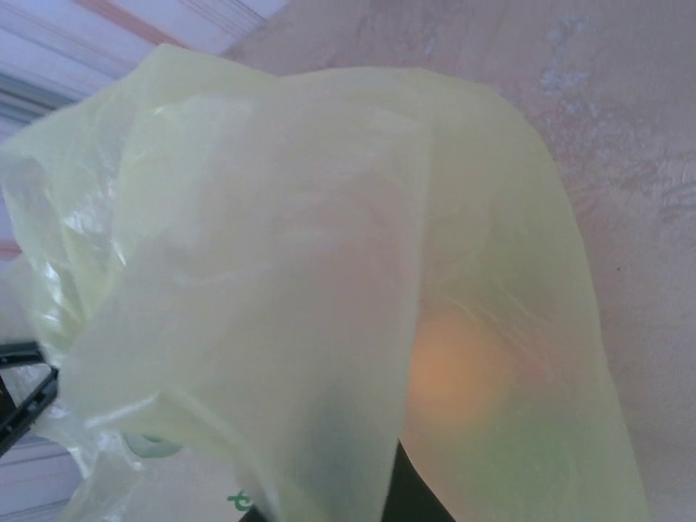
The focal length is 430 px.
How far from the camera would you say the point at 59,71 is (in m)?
0.663

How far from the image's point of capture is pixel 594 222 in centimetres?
26.8

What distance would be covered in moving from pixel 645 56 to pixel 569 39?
0.051 meters

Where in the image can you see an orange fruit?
(457, 370)

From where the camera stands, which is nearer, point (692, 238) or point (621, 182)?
point (692, 238)

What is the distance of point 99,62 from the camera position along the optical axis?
0.643 meters

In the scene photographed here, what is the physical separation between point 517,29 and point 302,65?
0.809 ft

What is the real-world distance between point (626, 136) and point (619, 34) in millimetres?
70

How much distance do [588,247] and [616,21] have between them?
149 millimetres

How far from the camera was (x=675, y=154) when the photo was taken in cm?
24.5

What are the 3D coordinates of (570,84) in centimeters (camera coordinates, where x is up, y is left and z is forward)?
(11.9, -15.4, 29.0)

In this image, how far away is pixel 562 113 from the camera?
0.953 ft

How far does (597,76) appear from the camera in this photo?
0.279 m

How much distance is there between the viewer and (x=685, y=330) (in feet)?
0.758

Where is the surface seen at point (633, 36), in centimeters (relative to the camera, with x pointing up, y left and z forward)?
(14.0, -18.2, 26.8)

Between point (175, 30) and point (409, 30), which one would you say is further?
point (175, 30)

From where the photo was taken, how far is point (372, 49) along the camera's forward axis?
0.419 m

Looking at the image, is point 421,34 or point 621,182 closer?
point 621,182
